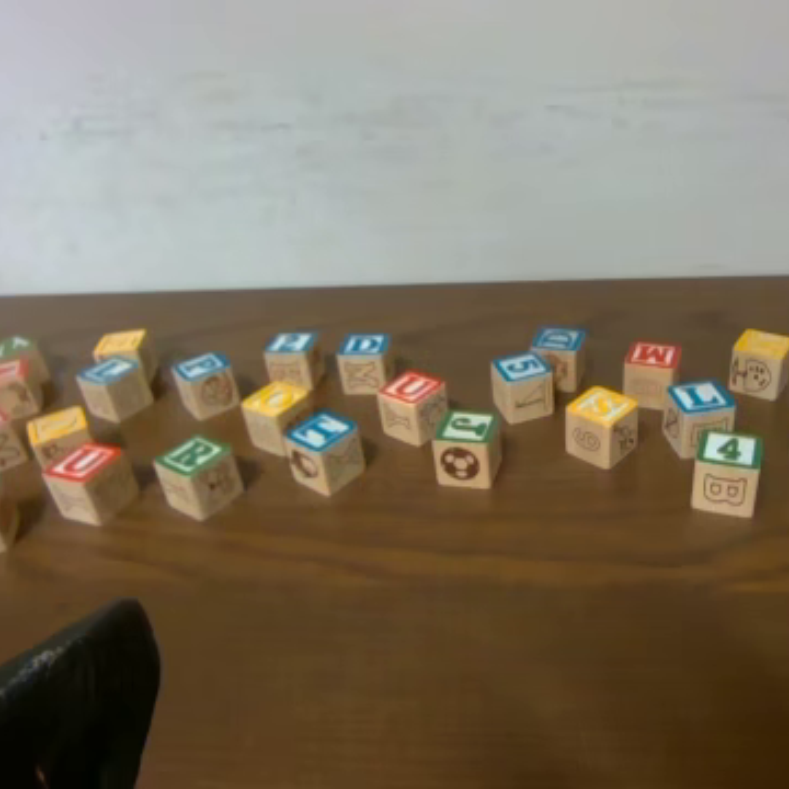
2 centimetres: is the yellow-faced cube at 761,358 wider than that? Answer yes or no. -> Yes.
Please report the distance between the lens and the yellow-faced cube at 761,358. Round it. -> 43 centimetres.
